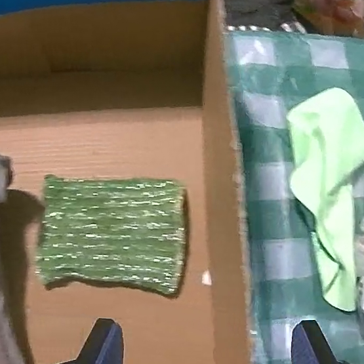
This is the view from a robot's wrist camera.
Judging by the image, how wide do you think the green knitted cloth at pixel <115, 235> is (centimeters)? Roughly is fine.
8 cm
How long is the green knitted cloth at pixel <115, 235>, measured along its longest visible side (centimeters)? Roughly is fine.
11 cm
Estimate depth: the lime-green cloth at pixel <328, 176>. Report lengths in centimeters. Roughly is fine.
28 cm
